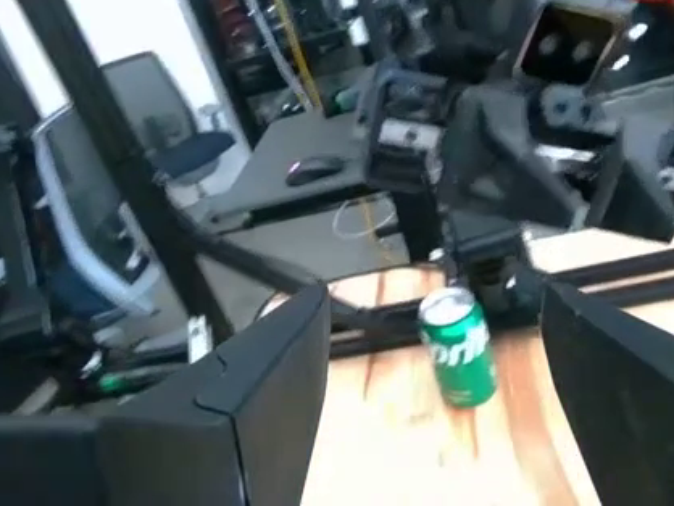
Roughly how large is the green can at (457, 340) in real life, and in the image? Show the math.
Physical span ≈ 13.3 cm
Edges: (440, 289), (479, 405)
Apparent span = √((479 − 440)² + (405 − 289)²) = 122 px
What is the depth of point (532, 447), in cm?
50.5
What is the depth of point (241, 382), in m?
0.066
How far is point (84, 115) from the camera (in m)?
0.538
